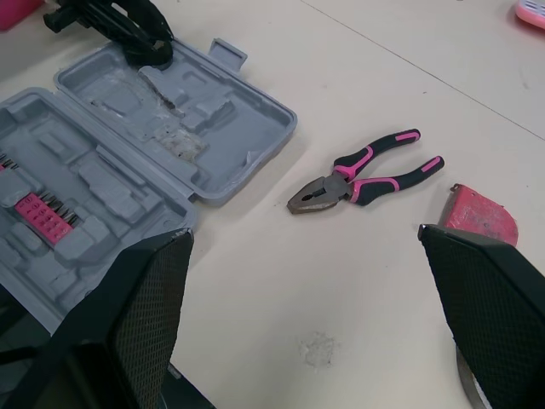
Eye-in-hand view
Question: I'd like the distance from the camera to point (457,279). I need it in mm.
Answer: about 82 mm

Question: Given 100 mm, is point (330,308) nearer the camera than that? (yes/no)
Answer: no

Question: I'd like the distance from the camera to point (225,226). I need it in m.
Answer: about 0.263 m

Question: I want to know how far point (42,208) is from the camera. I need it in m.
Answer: about 0.237 m

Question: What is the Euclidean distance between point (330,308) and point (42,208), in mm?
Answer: about 222 mm

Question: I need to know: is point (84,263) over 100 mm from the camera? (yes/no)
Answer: yes

